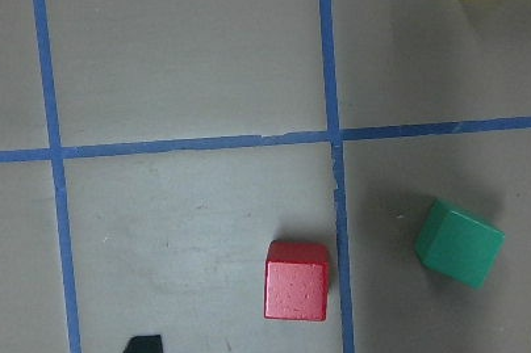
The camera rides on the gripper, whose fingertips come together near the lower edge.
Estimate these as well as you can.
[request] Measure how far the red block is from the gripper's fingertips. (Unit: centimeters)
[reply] About 31.7 centimeters from the red block.
